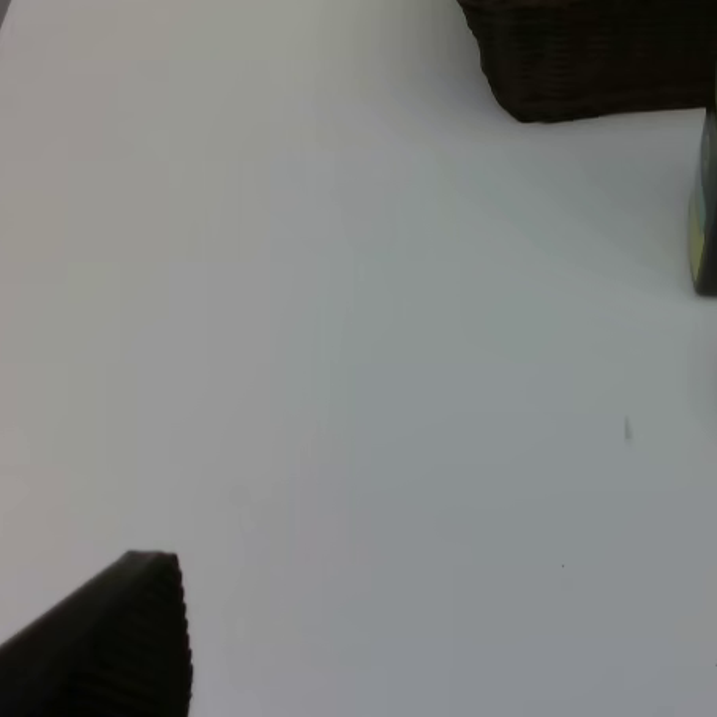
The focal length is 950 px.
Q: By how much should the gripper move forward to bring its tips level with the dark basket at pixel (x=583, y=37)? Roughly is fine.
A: 38 cm
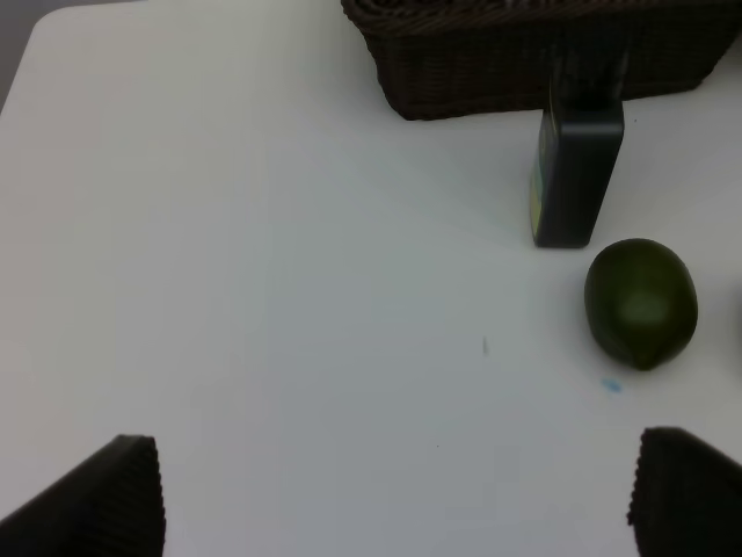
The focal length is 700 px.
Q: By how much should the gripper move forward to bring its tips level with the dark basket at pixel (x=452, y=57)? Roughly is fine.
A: 38 cm
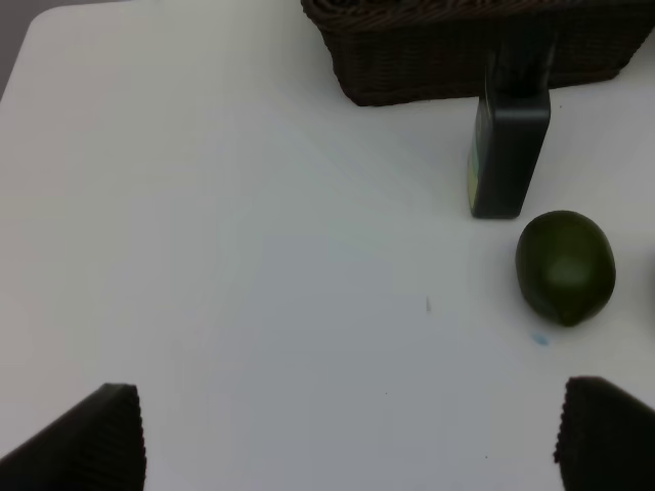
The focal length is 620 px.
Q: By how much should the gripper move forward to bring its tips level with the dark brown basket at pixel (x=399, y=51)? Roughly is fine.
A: 38 cm
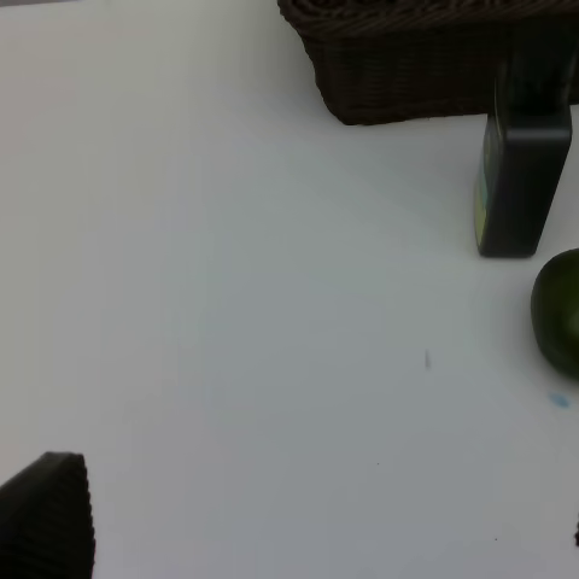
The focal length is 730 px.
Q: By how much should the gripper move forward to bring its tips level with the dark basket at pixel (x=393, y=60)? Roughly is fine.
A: 38 cm
